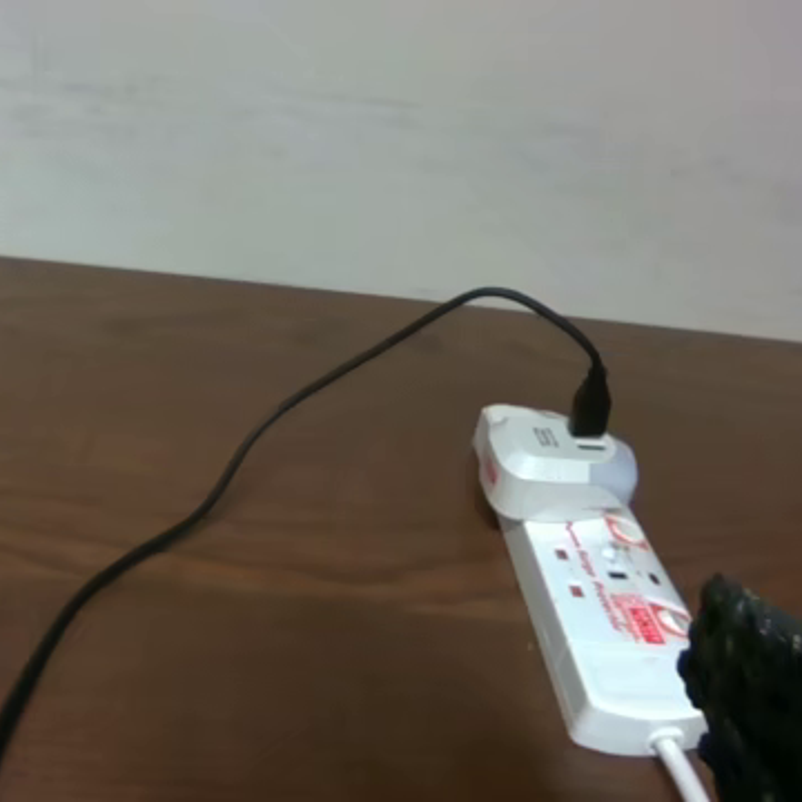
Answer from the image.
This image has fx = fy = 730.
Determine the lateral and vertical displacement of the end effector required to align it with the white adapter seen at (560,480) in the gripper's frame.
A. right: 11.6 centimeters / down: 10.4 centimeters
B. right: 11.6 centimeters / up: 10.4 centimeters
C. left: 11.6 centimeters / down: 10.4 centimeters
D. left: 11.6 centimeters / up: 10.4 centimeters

A.

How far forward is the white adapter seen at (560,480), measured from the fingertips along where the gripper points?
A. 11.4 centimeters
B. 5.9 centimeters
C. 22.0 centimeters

C.

